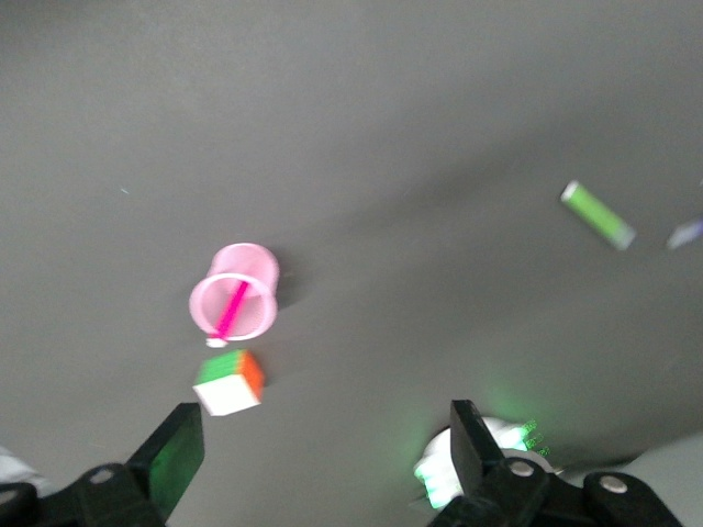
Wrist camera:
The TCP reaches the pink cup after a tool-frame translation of 13 cm left, 4 cm up and 36 cm forward.
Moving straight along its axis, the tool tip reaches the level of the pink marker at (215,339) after 33 cm.
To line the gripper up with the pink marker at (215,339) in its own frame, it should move 15 cm left and 5 cm down.
